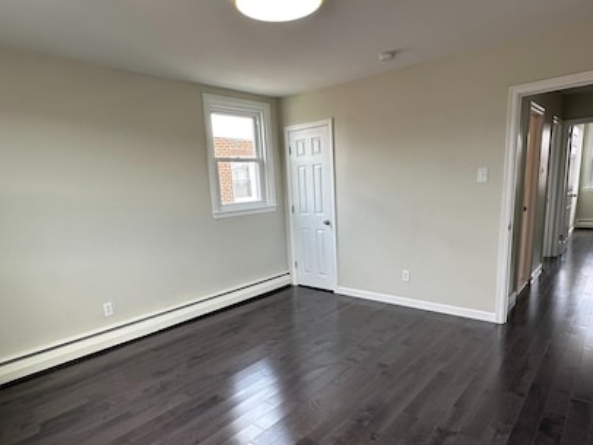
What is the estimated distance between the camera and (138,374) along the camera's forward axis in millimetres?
2825

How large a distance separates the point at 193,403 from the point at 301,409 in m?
0.73

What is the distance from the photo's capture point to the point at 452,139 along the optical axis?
3663 millimetres

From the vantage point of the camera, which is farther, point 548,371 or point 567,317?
point 567,317

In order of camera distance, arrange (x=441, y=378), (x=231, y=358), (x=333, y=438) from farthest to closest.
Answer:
(x=231, y=358), (x=441, y=378), (x=333, y=438)

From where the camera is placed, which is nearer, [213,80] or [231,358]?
[231,358]

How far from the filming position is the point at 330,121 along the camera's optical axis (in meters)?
4.50

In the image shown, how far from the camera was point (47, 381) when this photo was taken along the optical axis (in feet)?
9.11

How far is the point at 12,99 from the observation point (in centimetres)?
288

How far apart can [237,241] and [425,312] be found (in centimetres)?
228

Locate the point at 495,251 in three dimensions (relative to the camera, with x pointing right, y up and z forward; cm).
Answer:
(183, -29, 347)

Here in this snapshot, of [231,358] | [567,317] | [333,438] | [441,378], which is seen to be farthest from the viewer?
[567,317]

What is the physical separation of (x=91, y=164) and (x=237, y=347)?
202cm

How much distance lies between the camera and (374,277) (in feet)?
14.3

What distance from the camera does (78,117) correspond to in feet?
10.6

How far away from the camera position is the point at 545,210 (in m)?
5.53

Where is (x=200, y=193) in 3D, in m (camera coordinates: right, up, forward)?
(-1.03, 0.28, 4.13)

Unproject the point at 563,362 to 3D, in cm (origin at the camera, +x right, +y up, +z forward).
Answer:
(199, -106, 273)

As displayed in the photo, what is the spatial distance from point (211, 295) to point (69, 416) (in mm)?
2011

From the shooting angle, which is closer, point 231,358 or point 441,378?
point 441,378

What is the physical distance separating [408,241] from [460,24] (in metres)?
1.99

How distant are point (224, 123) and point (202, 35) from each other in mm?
1685

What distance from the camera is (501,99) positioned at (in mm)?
3363
